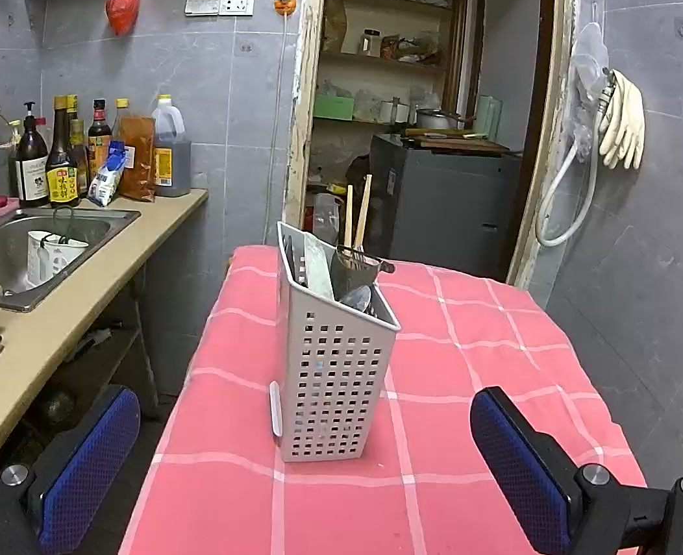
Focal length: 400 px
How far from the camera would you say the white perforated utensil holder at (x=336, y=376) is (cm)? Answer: Approx. 26.5 cm
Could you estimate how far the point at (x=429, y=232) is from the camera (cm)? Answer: Approx. 146.4 cm
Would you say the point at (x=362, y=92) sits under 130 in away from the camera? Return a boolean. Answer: True
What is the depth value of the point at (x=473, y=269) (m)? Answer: Approx. 1.551 m
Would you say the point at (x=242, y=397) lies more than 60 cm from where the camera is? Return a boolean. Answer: False
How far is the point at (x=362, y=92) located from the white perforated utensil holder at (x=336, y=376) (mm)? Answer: Approx. 2178 mm
